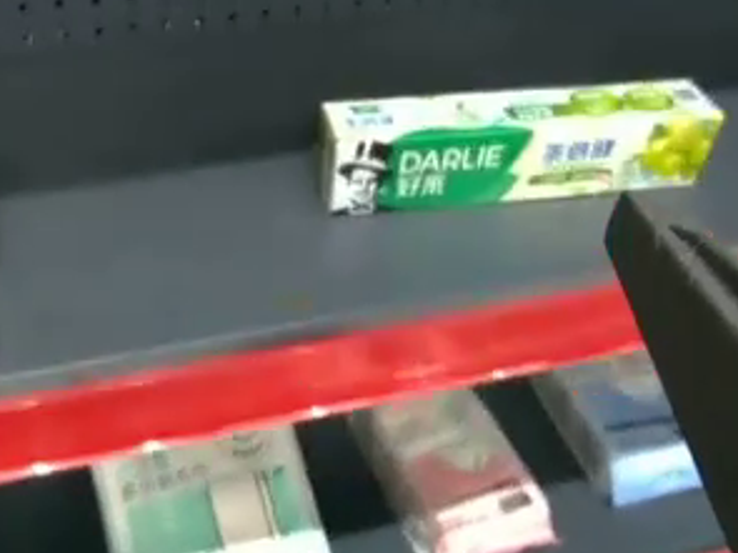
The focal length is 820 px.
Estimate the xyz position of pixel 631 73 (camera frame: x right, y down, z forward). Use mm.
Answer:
(172, -136, 580)

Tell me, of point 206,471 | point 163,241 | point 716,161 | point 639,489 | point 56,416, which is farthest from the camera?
point 639,489

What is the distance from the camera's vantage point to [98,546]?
71.1cm

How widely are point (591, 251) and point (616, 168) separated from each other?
0.187ft

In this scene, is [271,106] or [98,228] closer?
[98,228]

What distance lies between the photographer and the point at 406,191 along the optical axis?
440mm

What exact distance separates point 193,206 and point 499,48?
0.271 meters

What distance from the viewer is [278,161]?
0.476 m

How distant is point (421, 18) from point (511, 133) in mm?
228

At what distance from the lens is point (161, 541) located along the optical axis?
640mm

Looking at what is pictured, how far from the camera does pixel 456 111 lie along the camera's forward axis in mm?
441

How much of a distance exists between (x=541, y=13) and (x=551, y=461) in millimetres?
430

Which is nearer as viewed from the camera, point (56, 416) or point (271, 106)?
point (56, 416)

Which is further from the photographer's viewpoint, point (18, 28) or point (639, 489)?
point (639, 489)

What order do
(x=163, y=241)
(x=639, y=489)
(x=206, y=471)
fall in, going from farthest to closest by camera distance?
(x=639, y=489), (x=206, y=471), (x=163, y=241)

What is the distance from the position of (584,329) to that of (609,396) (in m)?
0.462

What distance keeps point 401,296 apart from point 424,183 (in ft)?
0.233

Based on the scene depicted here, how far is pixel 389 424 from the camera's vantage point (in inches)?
31.20

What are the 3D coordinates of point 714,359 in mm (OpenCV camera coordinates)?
(42, 10, 110)

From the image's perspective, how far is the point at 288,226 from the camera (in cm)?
43.2

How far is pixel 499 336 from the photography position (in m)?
0.407

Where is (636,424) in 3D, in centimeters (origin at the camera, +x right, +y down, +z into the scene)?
(25.0, 14.0, 84.0)

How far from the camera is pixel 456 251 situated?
42.8cm
